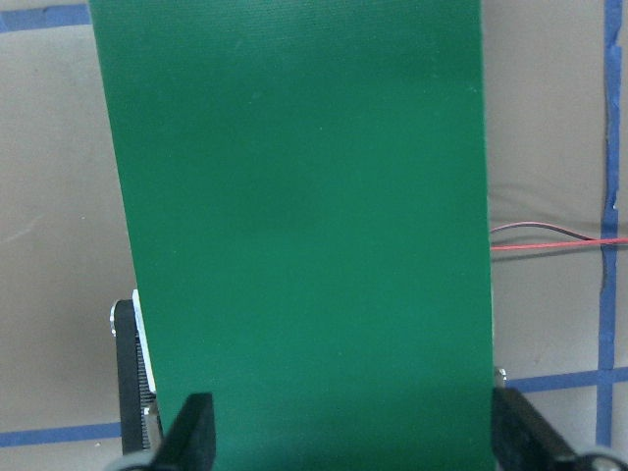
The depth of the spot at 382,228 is 7.4 inches.
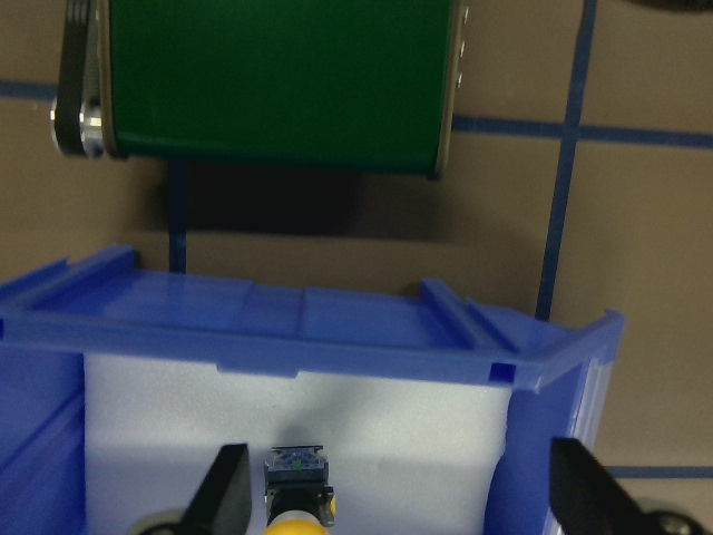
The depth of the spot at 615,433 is 14.4 inches.
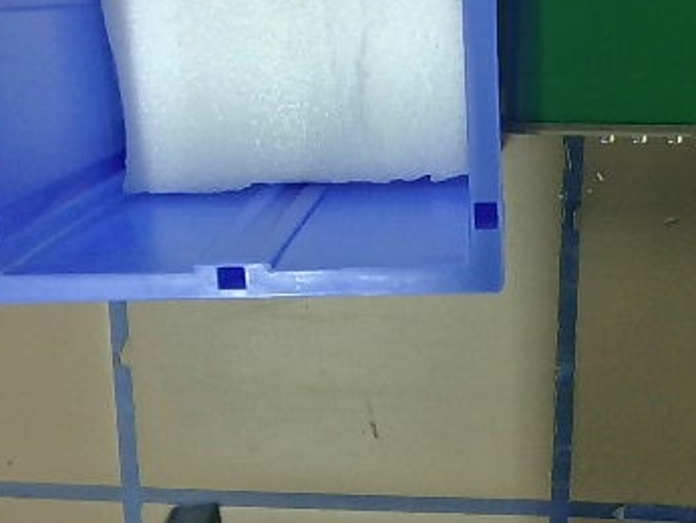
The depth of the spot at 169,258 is 14.6 inches.
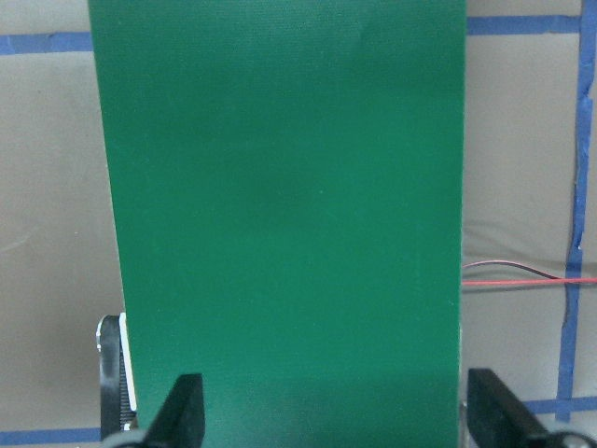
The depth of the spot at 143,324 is 7.5 inches.
